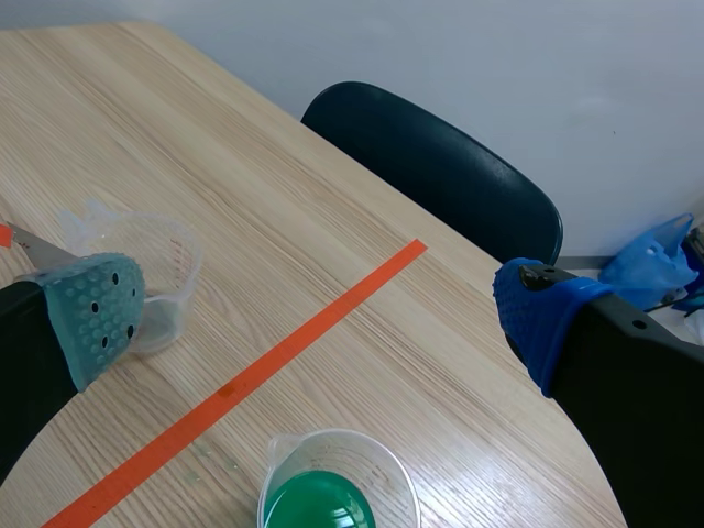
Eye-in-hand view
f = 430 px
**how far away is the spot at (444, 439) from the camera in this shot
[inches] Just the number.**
15.0

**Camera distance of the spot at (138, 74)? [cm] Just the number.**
64.1

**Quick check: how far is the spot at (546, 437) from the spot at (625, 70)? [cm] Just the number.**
108.7

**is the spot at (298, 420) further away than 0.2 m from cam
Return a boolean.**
true

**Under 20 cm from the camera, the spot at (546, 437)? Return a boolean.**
false

